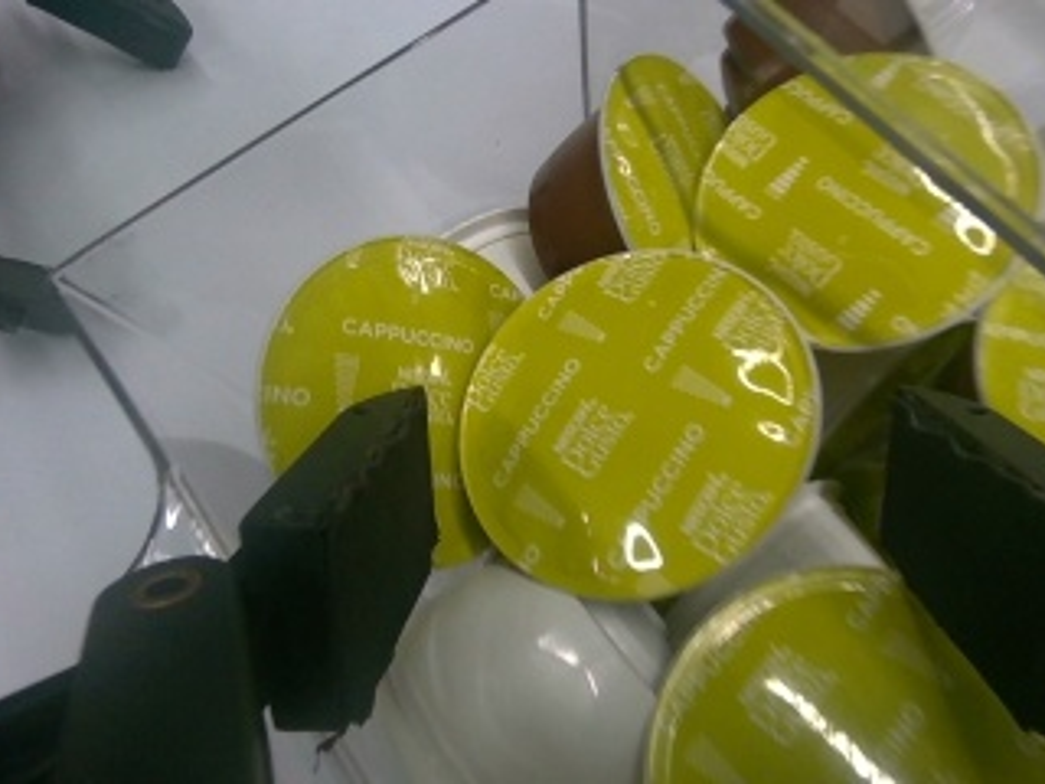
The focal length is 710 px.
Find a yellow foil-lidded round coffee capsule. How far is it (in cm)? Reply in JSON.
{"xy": [641, 403], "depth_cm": 9.9}
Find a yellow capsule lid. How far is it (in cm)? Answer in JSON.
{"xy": [821, 210], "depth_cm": 11.7}
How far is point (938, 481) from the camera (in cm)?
7.7
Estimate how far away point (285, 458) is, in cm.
9.2
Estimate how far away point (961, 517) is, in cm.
7.3
